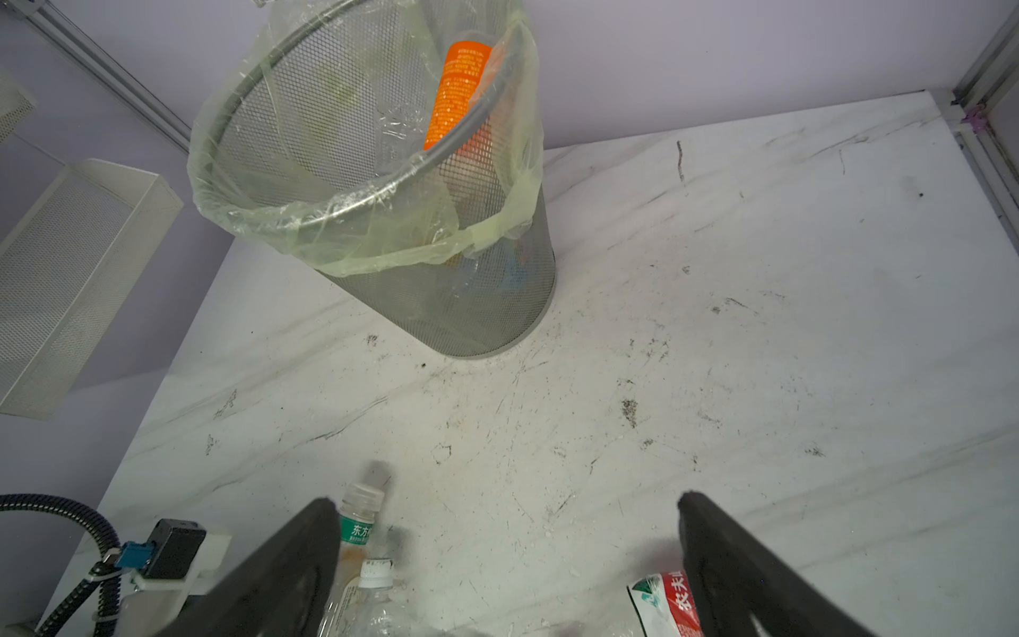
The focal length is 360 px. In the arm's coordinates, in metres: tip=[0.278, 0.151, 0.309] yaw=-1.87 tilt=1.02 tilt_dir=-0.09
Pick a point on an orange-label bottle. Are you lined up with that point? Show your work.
Orange-label bottle: pixel (468, 54)
Where the gripper would land, going straight down: (602, 520)
Gap right in the picture: about -0.031 m
Gap up in the picture: about 0.272 m
Picture right, in the arm's axes = (cos(yaw), sin(yaw)) = (cos(-1.87), sin(-1.87)) = (-0.295, -0.956)
Picture up, in the arm's axes = (-sin(yaw), cos(yaw)) = (0.956, -0.295)
Move = gap right * picture right + gap up * picture up = -0.031 * (-0.295, -0.956) + 0.272 * (0.956, -0.295) = (0.269, -0.051) m
Target = tip + move = (0.278, 0.151) + (0.269, -0.051) = (0.547, 0.100) m
Distance to move = sqrt(0.269^2 + (-0.051)^2) = 0.274 m
Lined up (within 0.02 m)? 0.274 >= 0.02, so no
